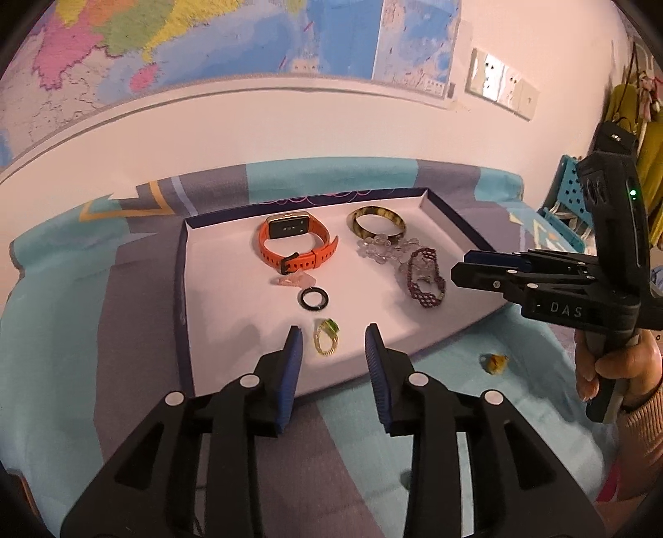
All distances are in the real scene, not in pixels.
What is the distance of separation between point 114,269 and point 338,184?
0.965 ft

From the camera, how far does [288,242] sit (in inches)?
9.75

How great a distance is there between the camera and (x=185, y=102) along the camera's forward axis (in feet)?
0.664

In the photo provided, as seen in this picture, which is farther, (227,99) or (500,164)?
(500,164)

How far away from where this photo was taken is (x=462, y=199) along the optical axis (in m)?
0.422

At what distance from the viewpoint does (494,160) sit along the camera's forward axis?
1.426 ft

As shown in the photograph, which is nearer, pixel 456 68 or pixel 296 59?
pixel 296 59

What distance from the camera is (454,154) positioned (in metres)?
0.390

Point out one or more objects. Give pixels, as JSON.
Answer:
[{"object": "green-stoned ring", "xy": [327, 336]}]

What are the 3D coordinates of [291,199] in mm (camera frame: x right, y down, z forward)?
(-43, -70, 252)

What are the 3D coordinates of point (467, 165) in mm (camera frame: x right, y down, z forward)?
(260, -197, 413)

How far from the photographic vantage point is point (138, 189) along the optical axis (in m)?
0.231

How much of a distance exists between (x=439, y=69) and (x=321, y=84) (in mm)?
188

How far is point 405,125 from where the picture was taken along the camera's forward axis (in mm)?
324

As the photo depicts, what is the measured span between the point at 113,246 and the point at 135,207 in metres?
0.055

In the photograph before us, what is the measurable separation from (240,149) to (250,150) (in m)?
0.013

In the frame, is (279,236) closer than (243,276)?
No

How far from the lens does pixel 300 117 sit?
0.271 meters
